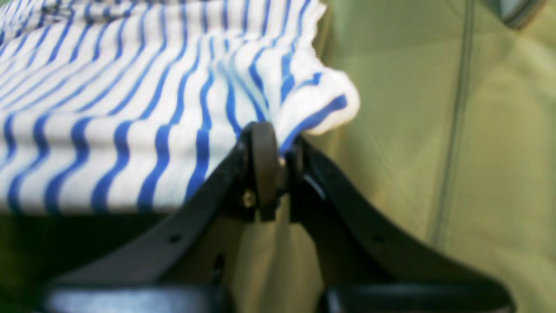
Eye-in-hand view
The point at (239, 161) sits 9.2 cm from the camera.
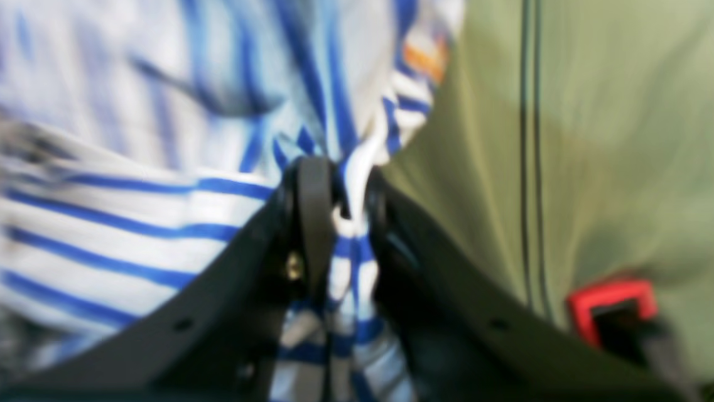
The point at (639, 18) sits 15.0 cm from the camera.
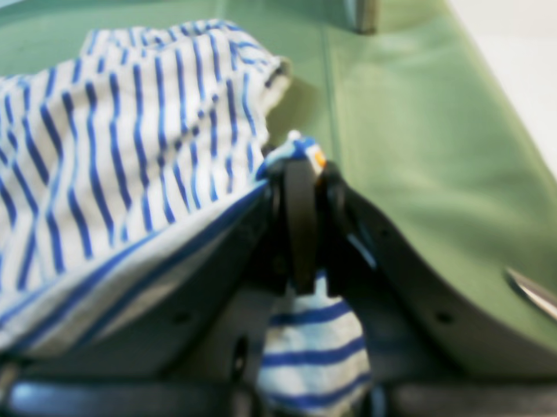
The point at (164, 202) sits 26.6 cm from the camera.
